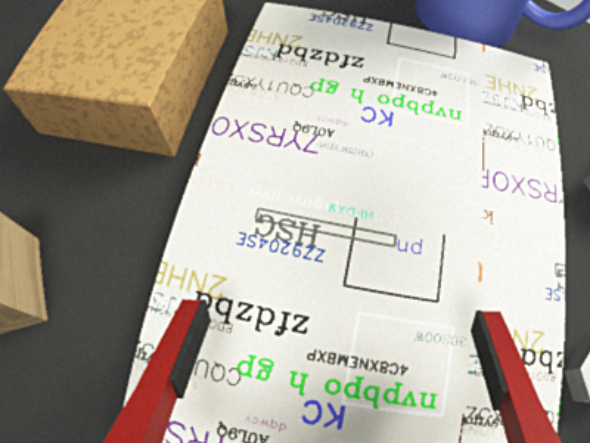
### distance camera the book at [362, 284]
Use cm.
About 15.9 centimeters.

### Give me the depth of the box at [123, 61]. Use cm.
It's roughly 16.6 centimeters from the lens.

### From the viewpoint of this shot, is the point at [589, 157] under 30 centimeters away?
Yep

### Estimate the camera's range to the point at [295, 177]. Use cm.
The camera is 17.6 centimeters from the point at [295, 177].

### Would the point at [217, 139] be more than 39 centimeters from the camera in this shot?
Nope

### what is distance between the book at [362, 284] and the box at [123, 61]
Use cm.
Looks like 13.6 centimeters.

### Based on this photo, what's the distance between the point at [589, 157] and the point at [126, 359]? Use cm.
About 24.5 centimeters apart.

